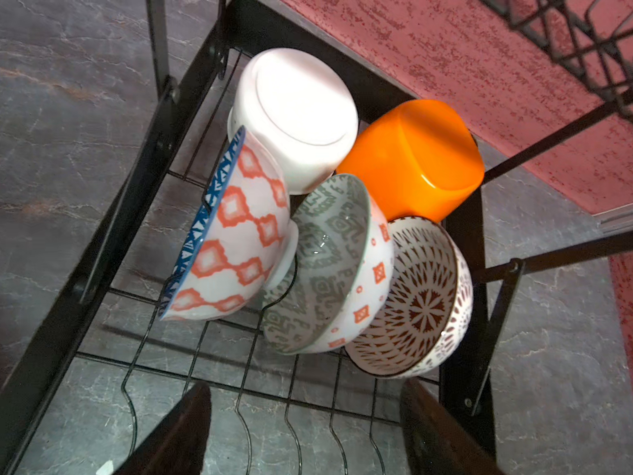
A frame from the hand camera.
If I add a logo on one half, which half makes it overlap the part of the orange bowl located at (412,162), left or right?
right
If the robot turns its camera a little to the left, does the orange bowl located at (412,162) move toward the middle of the view?
no
Suppose a camera move to centre the dish rack located at (84,277) is too small. Which side of centre will the dish rack located at (84,277) still be on, left or right?
left
